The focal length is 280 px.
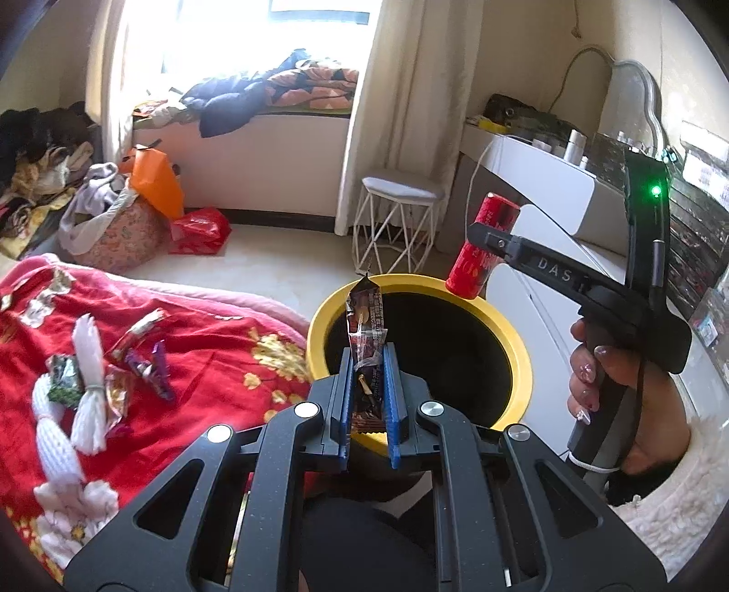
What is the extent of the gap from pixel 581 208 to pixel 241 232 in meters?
1.57

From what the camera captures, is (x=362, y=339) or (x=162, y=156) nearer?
(x=362, y=339)

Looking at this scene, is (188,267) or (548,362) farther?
(188,267)

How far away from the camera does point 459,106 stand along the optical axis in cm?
104.5

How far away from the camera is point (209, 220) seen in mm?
1329

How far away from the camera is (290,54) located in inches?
41.28

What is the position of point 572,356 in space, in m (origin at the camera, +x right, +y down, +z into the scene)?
(0.142, 0.046, 0.150)

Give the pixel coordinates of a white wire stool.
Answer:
(401, 223)

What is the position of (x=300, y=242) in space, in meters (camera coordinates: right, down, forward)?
(-0.346, -0.251, 1.461)

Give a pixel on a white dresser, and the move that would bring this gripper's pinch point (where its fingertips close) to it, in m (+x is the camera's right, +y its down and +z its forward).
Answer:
(538, 169), offset (0.462, -0.356, 0.463)

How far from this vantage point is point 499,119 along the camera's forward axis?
39.64 inches

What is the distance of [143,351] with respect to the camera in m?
0.24

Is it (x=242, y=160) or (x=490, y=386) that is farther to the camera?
(x=242, y=160)

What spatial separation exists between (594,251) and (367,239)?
1010 mm

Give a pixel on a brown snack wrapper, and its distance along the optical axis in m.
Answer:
(365, 319), 0.122 m

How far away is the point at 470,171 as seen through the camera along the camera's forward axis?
1.24 meters

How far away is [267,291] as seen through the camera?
3.738 feet

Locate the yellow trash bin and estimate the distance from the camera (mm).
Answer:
(520,351), 316 mm

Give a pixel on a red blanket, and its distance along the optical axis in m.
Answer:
[192, 346], 0.274 m

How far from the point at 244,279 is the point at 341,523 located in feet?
3.78

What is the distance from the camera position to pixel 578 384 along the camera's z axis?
0.14m

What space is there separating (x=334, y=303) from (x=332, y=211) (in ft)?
4.08
